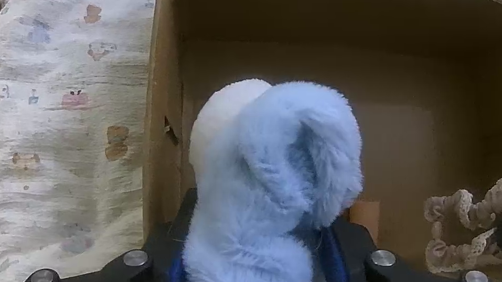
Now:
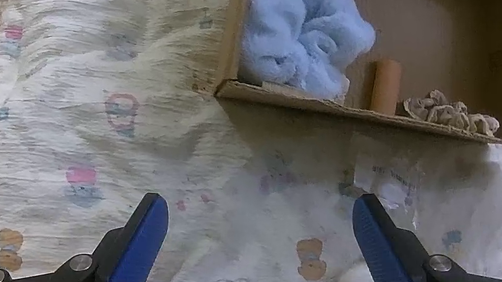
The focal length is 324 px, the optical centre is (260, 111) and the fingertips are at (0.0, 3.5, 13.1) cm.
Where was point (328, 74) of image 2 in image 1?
[287, 277]
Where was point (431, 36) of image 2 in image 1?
[414, 143]
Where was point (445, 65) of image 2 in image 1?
[434, 171]
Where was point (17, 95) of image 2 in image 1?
out of view
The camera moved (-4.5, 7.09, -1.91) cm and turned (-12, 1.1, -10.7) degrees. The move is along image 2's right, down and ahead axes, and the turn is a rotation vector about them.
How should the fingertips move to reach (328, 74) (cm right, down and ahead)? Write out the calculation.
Same point in image 1: (287, 277)
Lens distortion: too large to triangulate
Depth ≈ 18.2 cm
Right of the camera = (x - centre x) × depth / focal length = (328 - 260) × 18.2 / 324 = 3.8 cm
Down from the camera = (y - centre y) × depth / focal length = (74 - 111) × 18.2 / 324 = -2.1 cm
From the fingertips = (right, down, depth) - fingertips = (3.8, -2.1, 18.2) - (0.0, 3.5, 13.1) = (3.8, -5.6, 5.1) cm
Between the fingers? no
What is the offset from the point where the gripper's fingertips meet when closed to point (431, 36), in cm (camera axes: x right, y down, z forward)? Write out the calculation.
Same point in image 1: (414, 143)
Lens distortion: too large to triangulate
Depth ≈ 26.9 cm
Right of the camera ≈ 16.1 cm
Down from the camera ≈ -7.0 cm
From the fingertips = (right, down, depth) - fingertips = (16.1, -7.0, 26.9) - (0.0, 3.5, 13.1) = (16.1, -10.5, 13.8) cm
Between the fingers? no
